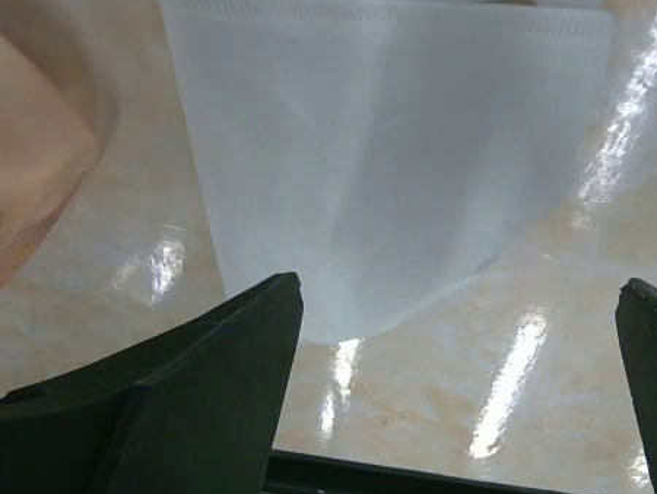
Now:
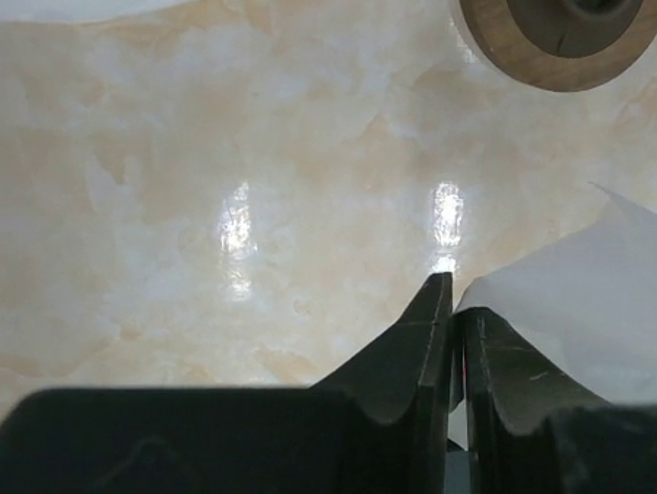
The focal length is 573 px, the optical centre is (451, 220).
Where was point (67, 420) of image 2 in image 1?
on the gripper
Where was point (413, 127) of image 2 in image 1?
out of view
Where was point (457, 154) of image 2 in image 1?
out of view
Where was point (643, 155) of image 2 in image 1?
out of view
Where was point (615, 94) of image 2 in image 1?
out of view
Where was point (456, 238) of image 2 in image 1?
out of view
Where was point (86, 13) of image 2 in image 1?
out of view
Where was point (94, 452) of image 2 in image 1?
on the gripper
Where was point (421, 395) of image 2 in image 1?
on the gripper
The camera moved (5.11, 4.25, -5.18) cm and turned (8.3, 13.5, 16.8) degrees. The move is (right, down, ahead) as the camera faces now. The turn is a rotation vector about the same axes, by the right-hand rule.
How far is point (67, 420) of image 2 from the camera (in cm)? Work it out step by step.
In image 1: it moves with the camera, so can't triangulate
Depth ≈ 3.3 cm
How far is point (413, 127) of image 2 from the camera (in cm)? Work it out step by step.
In image 1: out of view, so can't triangulate
Depth ≈ 24.6 cm
